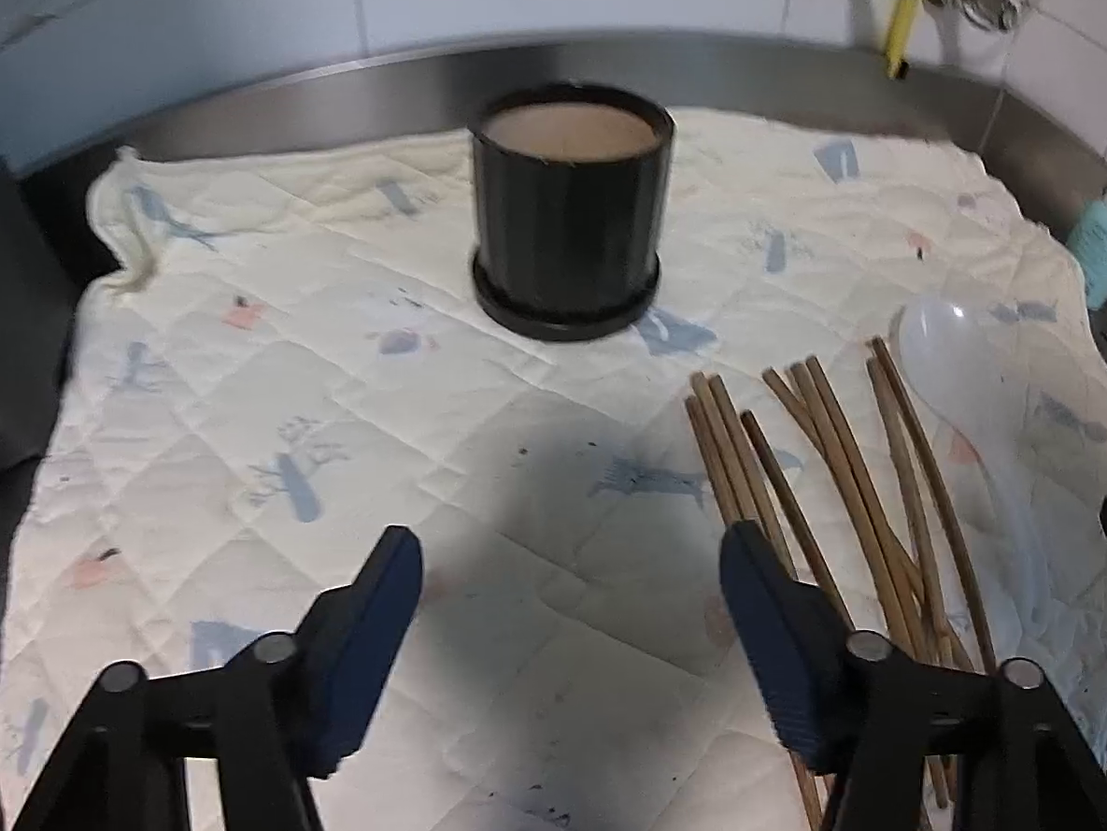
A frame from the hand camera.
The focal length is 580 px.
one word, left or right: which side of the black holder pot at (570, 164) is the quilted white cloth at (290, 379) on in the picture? left
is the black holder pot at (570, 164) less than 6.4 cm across no
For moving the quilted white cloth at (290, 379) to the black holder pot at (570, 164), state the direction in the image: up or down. up
